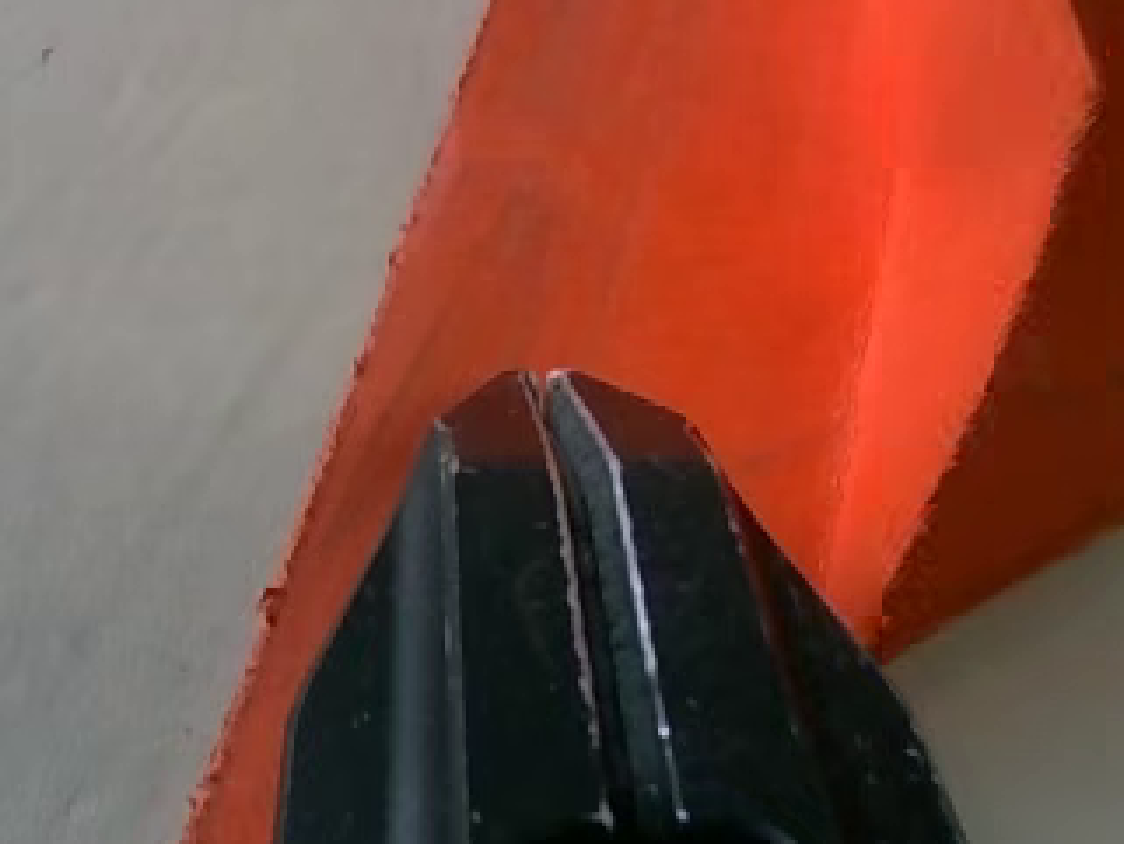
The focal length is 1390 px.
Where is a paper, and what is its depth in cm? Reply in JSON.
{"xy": [779, 169], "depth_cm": 11.7}
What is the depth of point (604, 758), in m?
0.06
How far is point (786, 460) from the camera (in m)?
0.10
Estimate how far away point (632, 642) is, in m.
0.07
